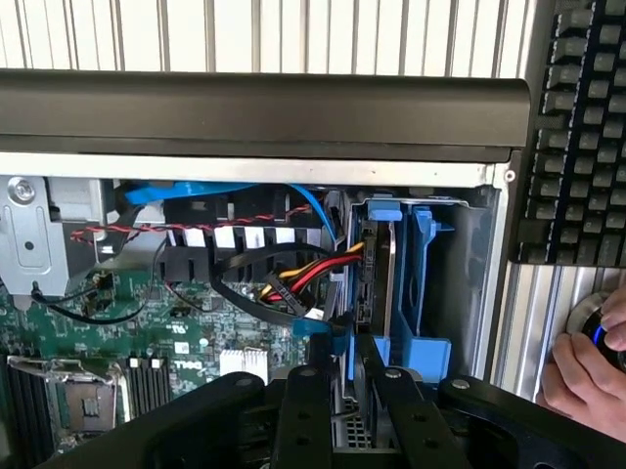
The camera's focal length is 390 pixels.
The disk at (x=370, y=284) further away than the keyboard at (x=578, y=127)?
no
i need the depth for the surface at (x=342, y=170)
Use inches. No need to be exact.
About 7 inches from the camera.
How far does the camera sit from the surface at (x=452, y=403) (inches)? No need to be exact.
4 inches, roughly.
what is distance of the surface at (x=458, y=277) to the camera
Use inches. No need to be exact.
Roughly 9 inches.
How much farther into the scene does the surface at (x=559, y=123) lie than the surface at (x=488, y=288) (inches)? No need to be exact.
By about 5 inches.
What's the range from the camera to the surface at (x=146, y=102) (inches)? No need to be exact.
Roughly 7 inches.
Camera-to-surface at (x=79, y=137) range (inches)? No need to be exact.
Approximately 7 inches.
